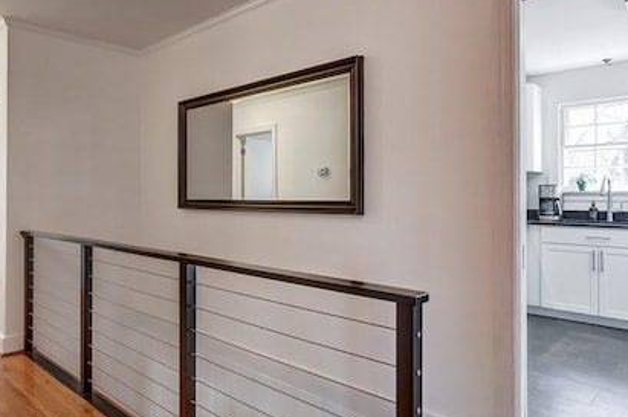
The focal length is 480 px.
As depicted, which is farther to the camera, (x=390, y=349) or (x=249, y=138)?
(x=249, y=138)

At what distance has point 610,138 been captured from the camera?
16.1ft

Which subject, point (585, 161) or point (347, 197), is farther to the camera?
point (585, 161)

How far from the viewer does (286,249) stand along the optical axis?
3031 mm

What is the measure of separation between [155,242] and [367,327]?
90.8 inches

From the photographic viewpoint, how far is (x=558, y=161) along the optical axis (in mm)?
5214

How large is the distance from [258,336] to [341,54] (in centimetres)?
188

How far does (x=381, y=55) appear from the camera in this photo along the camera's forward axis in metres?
2.47

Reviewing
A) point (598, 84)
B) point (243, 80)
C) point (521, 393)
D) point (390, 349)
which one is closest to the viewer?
point (521, 393)

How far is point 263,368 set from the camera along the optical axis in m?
3.18

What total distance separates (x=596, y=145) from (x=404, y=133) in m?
3.56

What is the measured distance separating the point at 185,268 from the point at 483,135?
1.42 metres

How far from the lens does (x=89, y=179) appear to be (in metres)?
3.82

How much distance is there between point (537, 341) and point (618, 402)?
1148mm

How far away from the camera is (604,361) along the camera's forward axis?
3.52 meters

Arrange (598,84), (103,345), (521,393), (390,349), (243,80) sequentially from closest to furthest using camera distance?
(521,393) → (390,349) → (243,80) → (103,345) → (598,84)

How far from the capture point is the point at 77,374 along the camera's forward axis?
2998mm

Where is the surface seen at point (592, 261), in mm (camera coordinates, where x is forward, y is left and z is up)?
(4435, -2452, -464)

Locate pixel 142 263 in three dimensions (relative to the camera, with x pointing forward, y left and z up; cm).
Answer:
(411, 151, -48)

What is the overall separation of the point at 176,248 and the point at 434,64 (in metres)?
2.58

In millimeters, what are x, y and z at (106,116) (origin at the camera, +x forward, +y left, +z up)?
(3952, 1797, 793)

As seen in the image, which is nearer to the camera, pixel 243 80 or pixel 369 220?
pixel 369 220

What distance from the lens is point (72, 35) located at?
3.65 m
